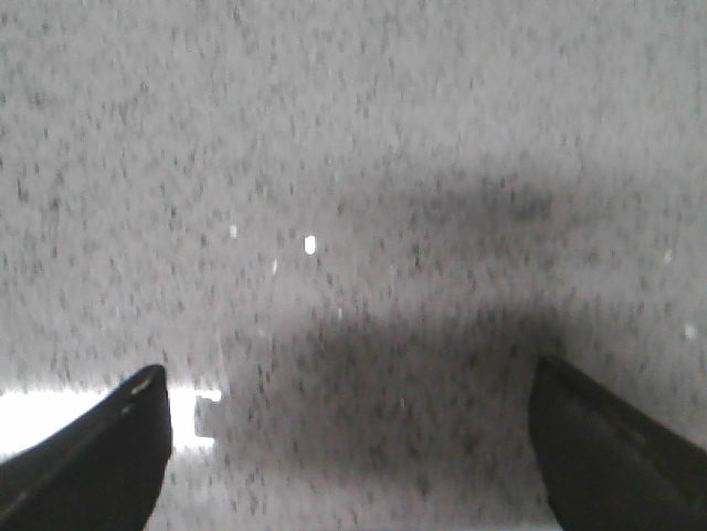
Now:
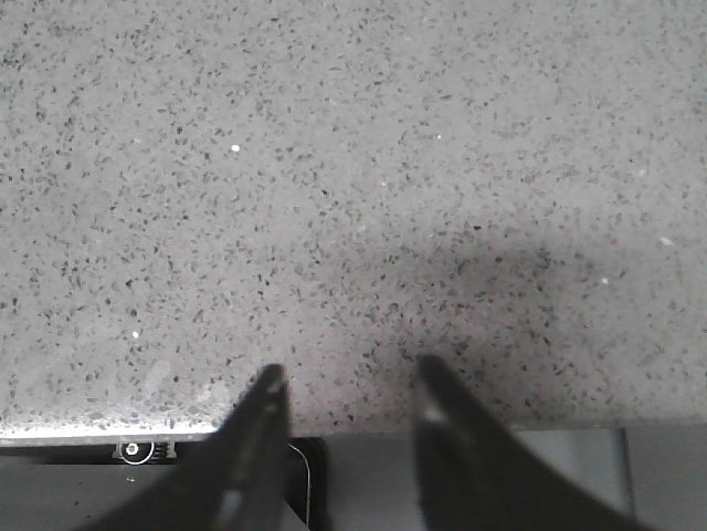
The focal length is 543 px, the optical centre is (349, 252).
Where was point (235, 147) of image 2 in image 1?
[233, 231]
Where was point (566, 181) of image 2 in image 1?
[586, 268]
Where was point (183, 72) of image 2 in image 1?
[176, 146]
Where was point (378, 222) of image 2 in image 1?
[385, 314]
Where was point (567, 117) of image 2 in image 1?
[589, 196]
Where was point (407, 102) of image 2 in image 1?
[417, 179]
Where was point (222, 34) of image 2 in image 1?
[218, 102]
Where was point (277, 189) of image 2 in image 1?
[278, 278]
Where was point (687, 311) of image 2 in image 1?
out of view
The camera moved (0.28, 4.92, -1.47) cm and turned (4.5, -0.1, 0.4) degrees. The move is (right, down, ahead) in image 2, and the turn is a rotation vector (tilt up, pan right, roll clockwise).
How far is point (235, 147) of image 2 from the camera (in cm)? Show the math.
Match in image 1: (233, 231)
Lens distortion: small
With the camera's turn undone = (233, 231) rotated by (-4.5, 0.1, -0.4) degrees = (234, 274)
Shift in y = 274 − 147 = 127 px
Pixels from centre = 274 − 252 = 22 px
Depth = (focal length × move down − pixels from centre × move ahead) ÷ shift = (543 × 4.92 − 22 × (-1.47)) ÷ 127 = (2671.56 − (-32.34)) ÷ 127 = 2703.9 ÷ 127 = 21.3 cm
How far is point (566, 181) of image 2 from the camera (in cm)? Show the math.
Match in image 1: (586, 268)
Lens distortion: small
With the camera's turn undone = (586, 268) rotated by (-4.5, 0.1, -0.4) degrees = (589, 309)
Shift in y = 309 − 181 = 128 px
Pixels from centre = 309 − 252 = 57 px
Depth = (focal length × move down − pixels from centre × move ahead) ÷ shift = (543 × 4.92 − 57 × (-1.47)) ÷ 128 = (2671.56 − (-83.79)) ÷ 128 = 2755.35 ÷ 128 = 21.5 cm
